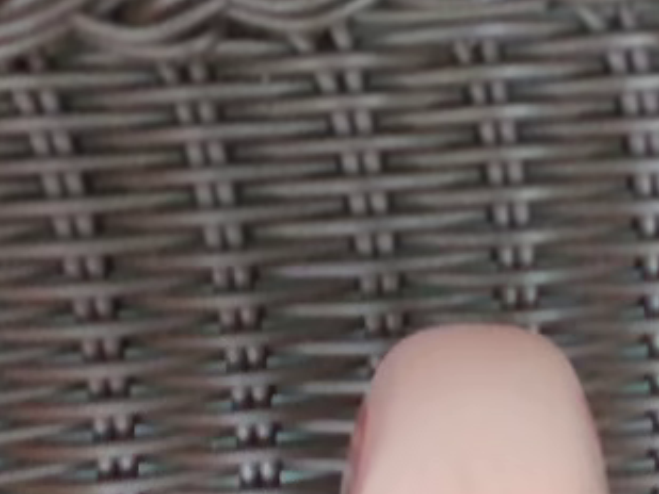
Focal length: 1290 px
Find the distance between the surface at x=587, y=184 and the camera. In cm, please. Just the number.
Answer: 18.5
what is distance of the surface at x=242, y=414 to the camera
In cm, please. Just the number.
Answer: 18.9
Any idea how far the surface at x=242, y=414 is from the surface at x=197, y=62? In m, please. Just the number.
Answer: 0.050
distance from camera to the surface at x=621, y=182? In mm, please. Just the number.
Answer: 185
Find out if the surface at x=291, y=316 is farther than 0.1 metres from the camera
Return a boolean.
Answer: True
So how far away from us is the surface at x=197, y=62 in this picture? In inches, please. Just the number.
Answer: 7.2
